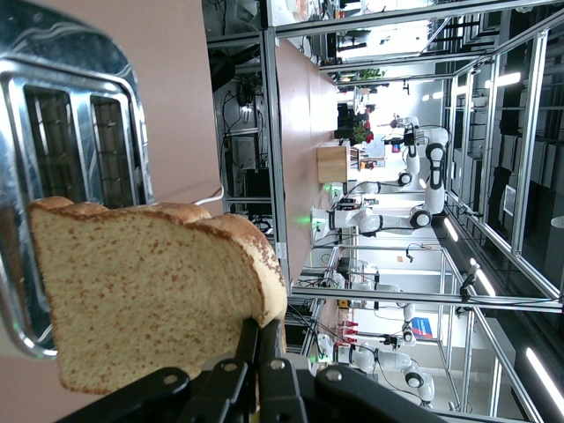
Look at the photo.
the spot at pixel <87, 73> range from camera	25.6 centimetres
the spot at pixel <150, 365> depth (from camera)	17.4 centimetres
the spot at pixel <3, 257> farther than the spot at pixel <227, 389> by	9.7 centimetres
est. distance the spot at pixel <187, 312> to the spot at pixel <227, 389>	7.0 centimetres
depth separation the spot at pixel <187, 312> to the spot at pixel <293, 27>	119.2 centimetres
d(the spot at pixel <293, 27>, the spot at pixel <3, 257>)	140.5 centimetres
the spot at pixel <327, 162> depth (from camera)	242.6 centimetres
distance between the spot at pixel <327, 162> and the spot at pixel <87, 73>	223.2 centimetres
